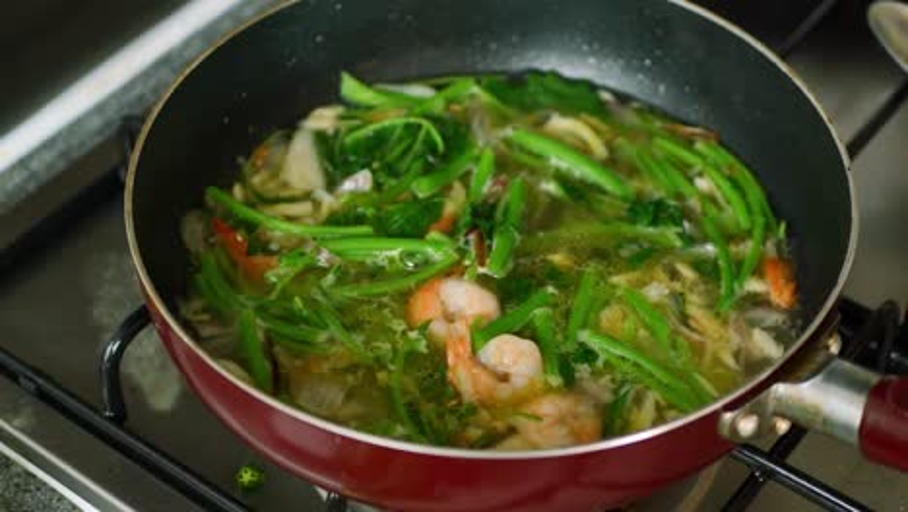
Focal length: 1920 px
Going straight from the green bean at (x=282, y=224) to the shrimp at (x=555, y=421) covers 13.9 cm.
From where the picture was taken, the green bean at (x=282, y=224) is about 71.6 cm away.
